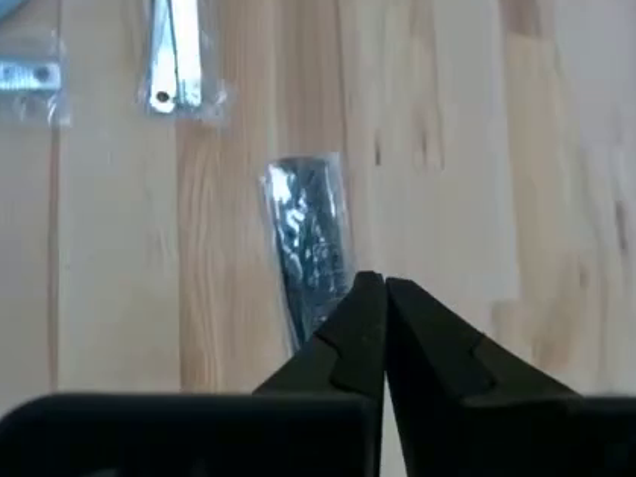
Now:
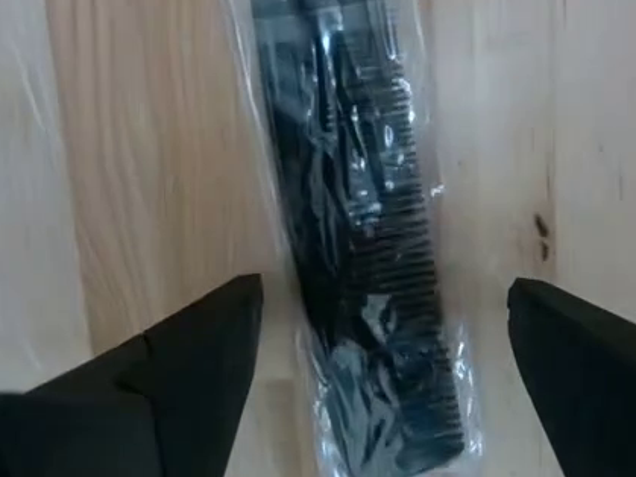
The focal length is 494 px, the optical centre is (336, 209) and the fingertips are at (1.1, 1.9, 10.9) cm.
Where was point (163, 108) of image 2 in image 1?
[230, 252]
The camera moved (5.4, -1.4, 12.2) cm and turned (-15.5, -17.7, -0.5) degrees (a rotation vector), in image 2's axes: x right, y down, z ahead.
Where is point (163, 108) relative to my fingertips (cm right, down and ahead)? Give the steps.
In image 1: (230, 252)
Lens distortion: small
Without the rotation = (230, 252) rotated by (15.5, 17.7, 0.5) degrees = (385, 116)
Disparity in x = 385 − 163 = 222 px
Pixels from centre = 385 − 336 = 49 px
Depth = (focal length × move right − pixels from centre × move ahead) ÷ disparity = (494 × 5.4 − 49 × 12.2) ÷ 222 = (2667.6 − 597.8) ÷ 222 = 2069.8 ÷ 222 = 9.3 cm
Right of the camera = (x − centre x) × depth ÷ focal length = (163 − 336) × 9.3 ÷ 494 = -3.3 cm
Down from the camera = (y − centre y) × depth ÷ focal length = (108 − 209) × 9.3 ÷ 494 = -1.9 cm
From the fingertips = (right, down, depth) − fingertips = (-3.3, -1.9, 9.3) − (1.1, 1.9, 10.9) = (-4.4, -3.8, -1.6) cm
Between the fingers? no
